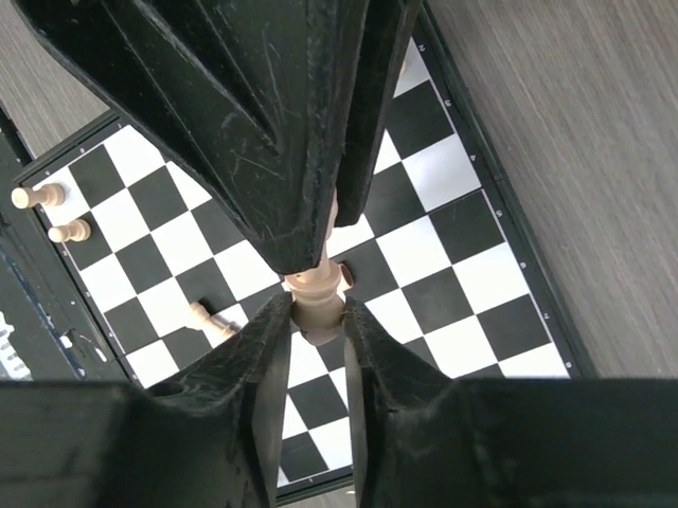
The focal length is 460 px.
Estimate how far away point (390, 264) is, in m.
0.29
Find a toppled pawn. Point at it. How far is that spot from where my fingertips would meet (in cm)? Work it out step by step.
Where the fingertips would meet: pixel (315, 307), depth ≈ 14.9 cm
Toppled pawn: pixel (73, 232), depth ≈ 32.6 cm
Ahead = object depth − fingertip depth = 32.6 − 14.9 = 17.7 cm
Right of the fingertips ≈ -17.7 cm
Down from the fingertips ≈ -3.3 cm
Distance = √(ahead² + right² + down²) = √(17.7² + (-17.7)² + (-3.3)²) = 25.2 cm
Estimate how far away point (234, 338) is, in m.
0.11
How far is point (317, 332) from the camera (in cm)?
13.7
